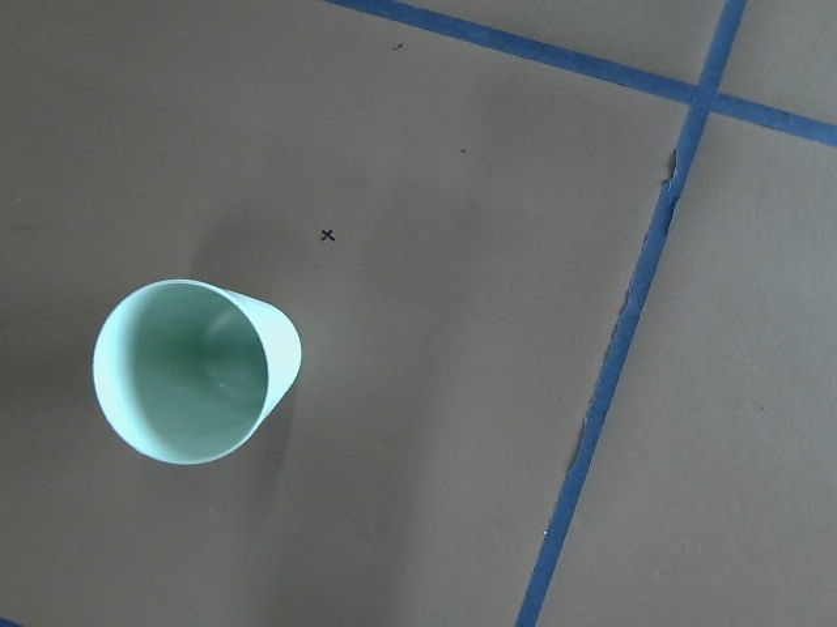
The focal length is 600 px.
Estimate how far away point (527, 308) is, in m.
0.317
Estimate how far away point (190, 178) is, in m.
0.328
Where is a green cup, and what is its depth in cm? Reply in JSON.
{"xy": [196, 358], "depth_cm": 32.1}
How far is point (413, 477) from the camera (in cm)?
32.4
